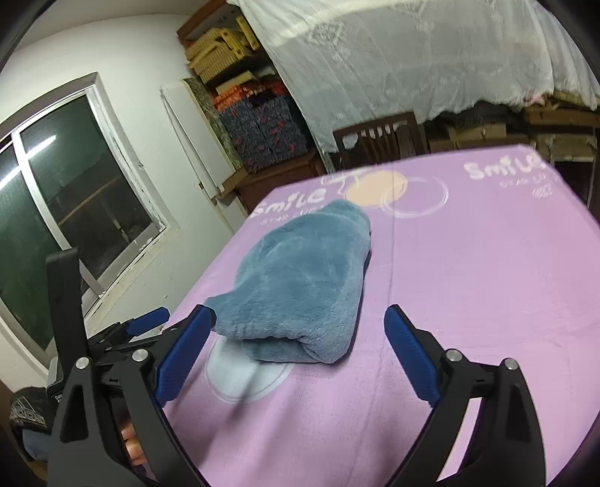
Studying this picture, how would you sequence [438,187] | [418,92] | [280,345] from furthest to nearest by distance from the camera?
[418,92] > [438,187] > [280,345]

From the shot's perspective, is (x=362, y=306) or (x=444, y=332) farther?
(x=362, y=306)

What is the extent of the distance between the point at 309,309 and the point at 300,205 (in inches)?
16.48

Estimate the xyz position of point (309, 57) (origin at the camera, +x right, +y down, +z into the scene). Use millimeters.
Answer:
(56, -872, 799)

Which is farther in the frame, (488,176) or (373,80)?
(373,80)

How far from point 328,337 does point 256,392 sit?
12.8 centimetres

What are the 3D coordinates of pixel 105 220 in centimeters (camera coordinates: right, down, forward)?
(-104.2, -13.5, 92.5)

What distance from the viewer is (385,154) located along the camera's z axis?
3.072 feet

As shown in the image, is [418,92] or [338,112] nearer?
[418,92]

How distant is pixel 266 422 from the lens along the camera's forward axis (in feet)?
0.673

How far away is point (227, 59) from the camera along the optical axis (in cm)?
103.6

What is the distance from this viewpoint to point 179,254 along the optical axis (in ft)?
3.910

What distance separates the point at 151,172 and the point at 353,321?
50.63 inches

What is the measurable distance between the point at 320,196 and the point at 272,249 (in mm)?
295

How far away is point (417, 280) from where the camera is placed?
0.921 ft

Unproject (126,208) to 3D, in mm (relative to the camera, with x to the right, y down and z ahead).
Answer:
(-962, -212, 1026)

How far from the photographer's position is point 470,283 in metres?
0.233

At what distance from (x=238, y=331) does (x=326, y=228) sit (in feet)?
0.615

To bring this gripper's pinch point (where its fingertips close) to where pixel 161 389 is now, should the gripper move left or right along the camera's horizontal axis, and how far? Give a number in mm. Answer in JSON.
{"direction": "left", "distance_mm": 48}

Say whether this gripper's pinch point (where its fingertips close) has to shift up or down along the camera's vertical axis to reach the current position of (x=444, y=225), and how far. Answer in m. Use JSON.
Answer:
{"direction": "up", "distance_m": 0.070}

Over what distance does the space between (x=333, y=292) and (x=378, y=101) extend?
99.2cm

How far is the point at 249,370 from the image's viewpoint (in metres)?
0.274

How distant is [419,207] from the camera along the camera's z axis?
39.7 cm

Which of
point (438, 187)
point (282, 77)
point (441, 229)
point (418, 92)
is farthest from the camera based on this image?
point (282, 77)

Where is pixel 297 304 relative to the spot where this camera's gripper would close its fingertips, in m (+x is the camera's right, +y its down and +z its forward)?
(-0.001, 0.024, 0.106)

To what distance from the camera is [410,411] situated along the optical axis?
0.519ft

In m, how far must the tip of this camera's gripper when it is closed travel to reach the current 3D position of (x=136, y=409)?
0.101
